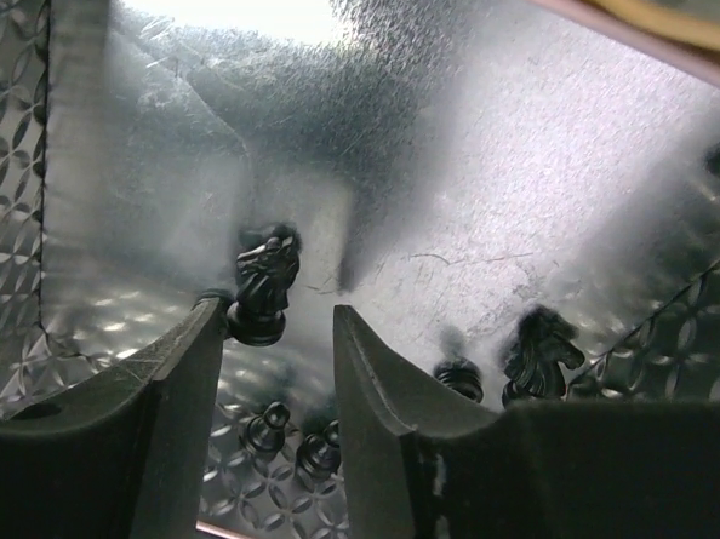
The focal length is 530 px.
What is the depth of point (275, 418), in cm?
19.1
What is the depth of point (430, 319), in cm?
16.0
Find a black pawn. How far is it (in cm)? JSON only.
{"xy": [262, 436], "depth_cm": 19.4}
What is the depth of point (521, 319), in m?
0.153
